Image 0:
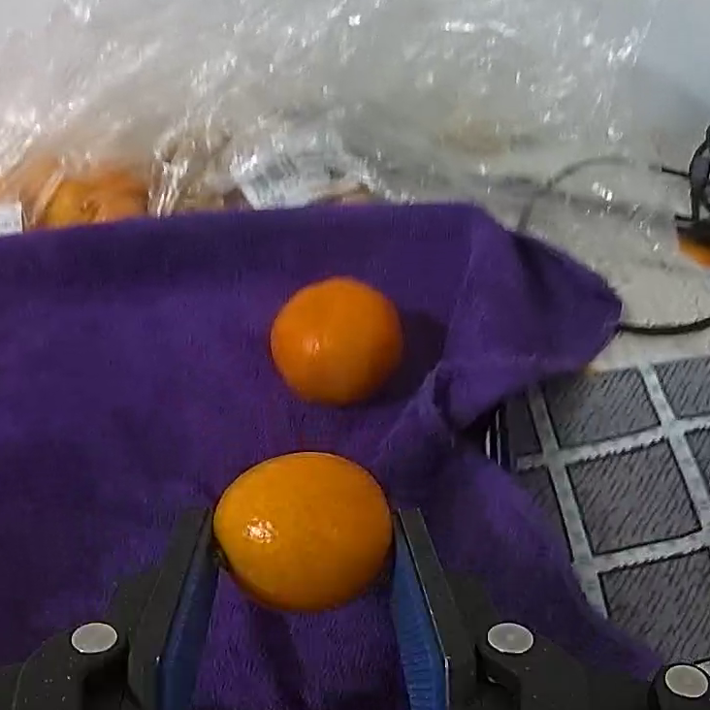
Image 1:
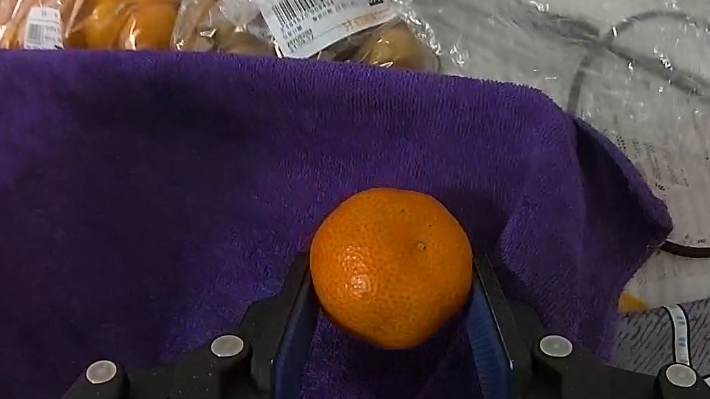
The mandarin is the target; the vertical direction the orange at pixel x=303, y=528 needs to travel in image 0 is up.
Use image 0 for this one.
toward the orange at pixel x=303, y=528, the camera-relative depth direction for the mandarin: closer
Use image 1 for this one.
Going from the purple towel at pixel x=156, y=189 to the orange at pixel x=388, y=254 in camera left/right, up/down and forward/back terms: 9 cm right, 1 cm down and 5 cm back.
